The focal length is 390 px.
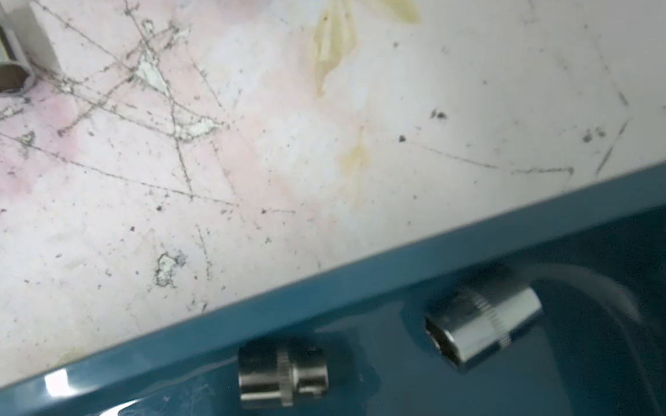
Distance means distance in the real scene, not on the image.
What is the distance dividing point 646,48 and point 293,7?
114 millimetres

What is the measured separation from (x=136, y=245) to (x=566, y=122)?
146 millimetres

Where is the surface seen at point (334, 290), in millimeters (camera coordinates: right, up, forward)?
(0, -12, 62)

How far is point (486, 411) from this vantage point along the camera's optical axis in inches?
4.99

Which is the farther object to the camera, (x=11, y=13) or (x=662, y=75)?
(x=662, y=75)

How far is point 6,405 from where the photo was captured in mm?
51

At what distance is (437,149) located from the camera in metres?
0.14

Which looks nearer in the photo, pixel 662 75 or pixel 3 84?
pixel 3 84

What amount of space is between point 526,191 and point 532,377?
0.177 ft

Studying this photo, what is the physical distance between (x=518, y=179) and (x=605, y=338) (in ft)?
0.17

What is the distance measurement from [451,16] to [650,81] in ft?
0.21

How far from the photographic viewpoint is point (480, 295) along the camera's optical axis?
0.12 metres

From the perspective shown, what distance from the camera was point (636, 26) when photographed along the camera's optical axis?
0.15 m

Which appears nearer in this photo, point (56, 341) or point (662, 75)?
point (56, 341)

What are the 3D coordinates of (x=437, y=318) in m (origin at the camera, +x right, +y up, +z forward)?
(0.028, -0.029, 0.115)

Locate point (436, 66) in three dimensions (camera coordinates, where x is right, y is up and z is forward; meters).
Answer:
(0.032, 0.042, 0.144)

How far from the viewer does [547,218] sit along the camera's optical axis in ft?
0.23

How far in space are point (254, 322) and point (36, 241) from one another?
0.11m

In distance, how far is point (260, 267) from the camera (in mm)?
126

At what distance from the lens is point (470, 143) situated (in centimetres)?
14.2

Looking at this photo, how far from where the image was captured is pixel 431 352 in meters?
0.13
